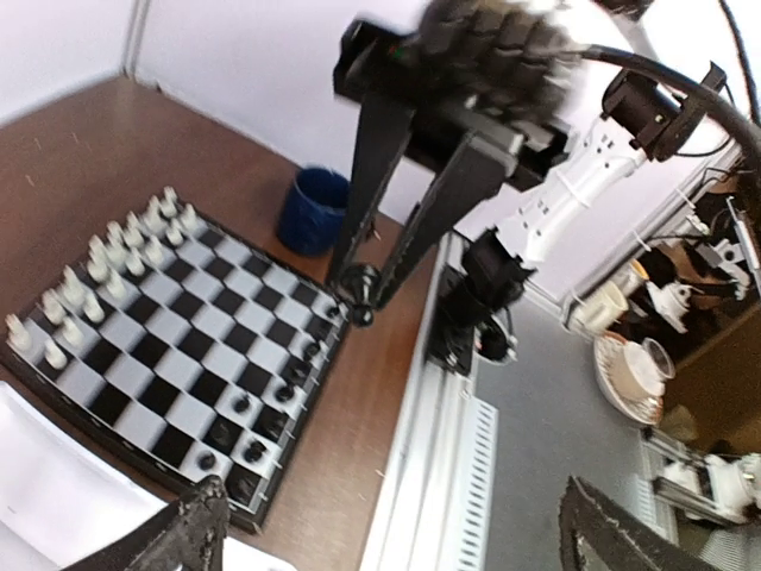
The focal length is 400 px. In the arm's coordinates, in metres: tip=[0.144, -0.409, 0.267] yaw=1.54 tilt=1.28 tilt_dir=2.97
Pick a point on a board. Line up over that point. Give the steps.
Board: pixel (196, 380)
Where the gripper would land: below the picture
Gap right in the picture ≈ -0.085 m
Gap up in the picture ≈ 0.149 m
Picture right, in the arm's axes = (cos(yaw), sin(yaw)) = (cos(1.54), sin(1.54)) = (0.031, 1.000)
Picture up, in the arm's axes = (-sin(yaw), cos(yaw)) = (-1.000, 0.031)
Move = gap right × picture right + gap up × picture up = -0.085 × (0.031, 1.000) + 0.149 × (-1.000, 0.031) = (-0.152, -0.080) m
New position = tip + move = (0.144, -0.409) + (-0.152, -0.080) = (-0.008, -0.489) m
Distance to move = √((-0.152)² + (-0.080)²) = 0.172 m
Lined up already (within 0.02 m)? 0.172 ≥ 0.02, so no
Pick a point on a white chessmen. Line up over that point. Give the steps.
White chessmen: pixel (56, 359)
Where the gripper would land: below the picture
Gap right in the picture ≈ -0.209 m
Gap up in the picture ≈ 0.113 m
Picture right, in the arm's axes = (cos(yaw), sin(yaw)) = (cos(1.54), sin(1.54)) = (0.031, 1.000)
Picture up, in the arm's axes = (-sin(yaw), cos(yaw)) = (-1.000, 0.031)
Move = gap right × picture right + gap up × picture up = -0.209 × (0.031, 1.000) + 0.113 × (-1.000, 0.031) = (-0.119, -0.205) m
New position = tip + move = (0.144, -0.409) + (-0.119, -0.205) = (0.025, -0.614) m
Distance to move = √((-0.119)² + (-0.205)²) = 0.237 m
Lined up already (within 0.02 m)? 0.237 ≥ 0.02, so no
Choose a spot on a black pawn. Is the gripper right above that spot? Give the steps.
Black pawn: pixel (207, 460)
Where the gripper would land: below the picture
Gap right in the picture ≈ -0.057 m
Gap up in the picture ≈ 0.081 m
Picture right, in the arm's axes = (cos(yaw), sin(yaw)) = (cos(1.54), sin(1.54)) = (0.031, 1.000)
Picture up, in the arm's axes = (-sin(yaw), cos(yaw)) = (-1.000, 0.031)
Move = gap right × picture right + gap up × picture up = -0.057 × (0.031, 1.000) + 0.081 × (-1.000, 0.031) = (-0.083, -0.054) m
New position = tip + move = (0.144, -0.409) + (-0.083, -0.054) = (0.061, -0.463) m
Distance to move = √((-0.083)² + (-0.054)²) = 0.099 m
Lined up (within 0.02 m)? 0.099 ≥ 0.02, so no
